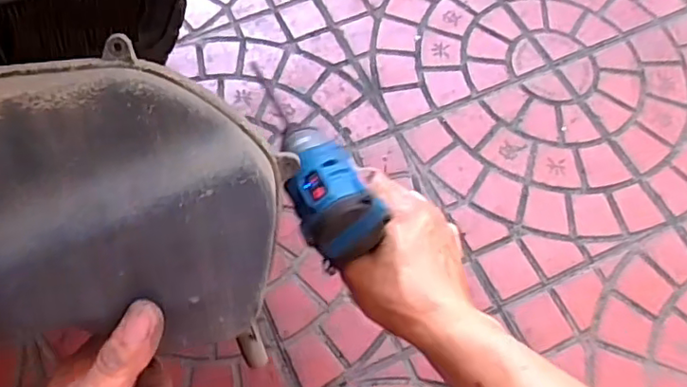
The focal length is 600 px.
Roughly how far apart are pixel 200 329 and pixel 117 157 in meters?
0.107

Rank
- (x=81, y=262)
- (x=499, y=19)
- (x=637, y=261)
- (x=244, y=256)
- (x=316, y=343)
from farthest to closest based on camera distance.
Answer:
(x=499, y=19) > (x=637, y=261) > (x=316, y=343) > (x=244, y=256) > (x=81, y=262)

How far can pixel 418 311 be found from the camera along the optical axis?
40.5 centimetres

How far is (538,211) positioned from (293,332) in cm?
33.6

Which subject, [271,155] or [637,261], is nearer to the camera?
[271,155]

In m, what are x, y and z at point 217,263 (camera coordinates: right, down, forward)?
(-0.070, 0.038, 0.326)

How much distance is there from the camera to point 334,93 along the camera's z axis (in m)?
0.799

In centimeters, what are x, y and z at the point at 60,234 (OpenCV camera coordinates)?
(-14.3, 2.1, 28.9)

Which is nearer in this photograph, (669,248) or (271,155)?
(271,155)

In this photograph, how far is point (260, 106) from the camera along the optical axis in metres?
0.789

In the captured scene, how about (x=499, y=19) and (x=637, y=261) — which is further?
(x=499, y=19)

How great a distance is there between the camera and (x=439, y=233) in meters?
0.447

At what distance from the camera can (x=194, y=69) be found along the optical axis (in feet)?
2.619

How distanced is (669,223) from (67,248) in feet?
2.367

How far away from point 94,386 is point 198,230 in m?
0.092

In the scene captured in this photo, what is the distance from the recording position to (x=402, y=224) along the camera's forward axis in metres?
0.433

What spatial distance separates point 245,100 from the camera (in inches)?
30.95

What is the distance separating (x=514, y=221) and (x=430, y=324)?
0.395m

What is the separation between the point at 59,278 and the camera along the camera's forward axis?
0.295 metres

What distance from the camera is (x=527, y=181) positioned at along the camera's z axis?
0.783 m

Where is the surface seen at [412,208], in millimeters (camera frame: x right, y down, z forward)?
(49, 10, 445)

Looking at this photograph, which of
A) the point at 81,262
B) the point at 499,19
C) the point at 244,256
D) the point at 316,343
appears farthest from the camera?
the point at 499,19

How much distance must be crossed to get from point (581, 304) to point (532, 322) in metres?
0.062
